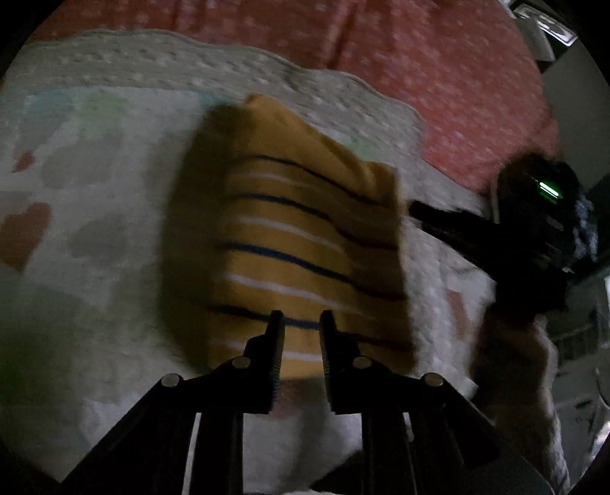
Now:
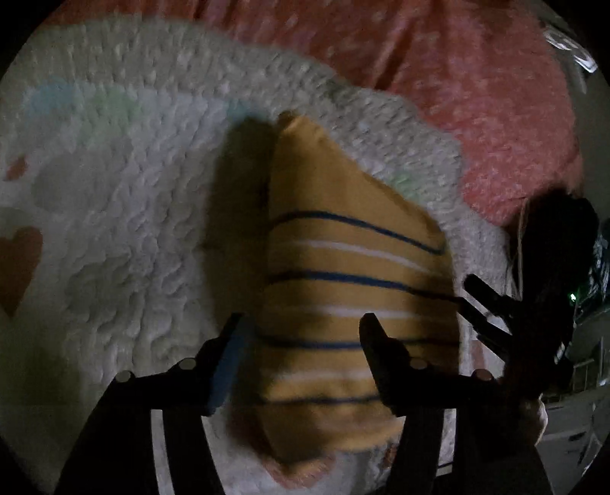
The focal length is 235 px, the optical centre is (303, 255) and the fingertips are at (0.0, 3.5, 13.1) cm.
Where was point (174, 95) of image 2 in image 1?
[157, 91]
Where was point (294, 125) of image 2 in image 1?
[256, 105]
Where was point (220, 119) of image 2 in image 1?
[196, 107]
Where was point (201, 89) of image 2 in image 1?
[179, 84]
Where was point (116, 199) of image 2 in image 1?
[113, 174]
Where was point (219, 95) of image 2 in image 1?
[194, 88]
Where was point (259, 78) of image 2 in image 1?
[227, 71]
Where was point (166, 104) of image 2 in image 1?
[150, 99]
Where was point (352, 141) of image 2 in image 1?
[309, 113]
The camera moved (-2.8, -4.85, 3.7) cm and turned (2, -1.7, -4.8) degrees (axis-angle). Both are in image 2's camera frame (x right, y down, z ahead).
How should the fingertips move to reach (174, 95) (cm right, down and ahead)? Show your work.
In image 1: (157, 91)
Lens distortion: too large to triangulate
Depth: about 18.8 cm
Right of the camera: about -14.4 cm
Down from the camera: about -17.9 cm
Offset = (right, down, depth) - fingertips = (-14.4, -17.9, 18.8) - (0.0, 3.5, 13.1) = (-14.4, -21.4, 5.7) cm
Between the fingers? no
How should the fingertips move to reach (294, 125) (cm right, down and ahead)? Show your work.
In image 1: (256, 105)
Lens distortion: too large to triangulate
Depth: about 19.0 cm
Right of the camera: about -0.7 cm
Down from the camera: about -11.8 cm
Offset = (right, down, depth) - fingertips = (-0.7, -11.8, 19.0) - (0.0, 3.5, 13.1) = (-0.7, -15.3, 5.9) cm
Between the fingers? no
